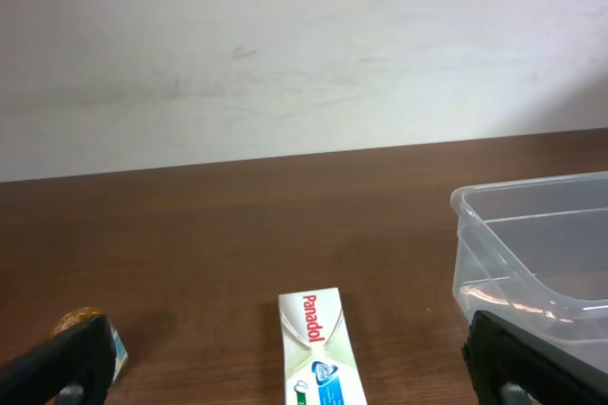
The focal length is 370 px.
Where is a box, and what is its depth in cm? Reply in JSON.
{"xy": [321, 369], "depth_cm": 23.9}
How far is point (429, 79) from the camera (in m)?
0.571
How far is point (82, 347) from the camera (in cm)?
8.1
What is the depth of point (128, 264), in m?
0.392
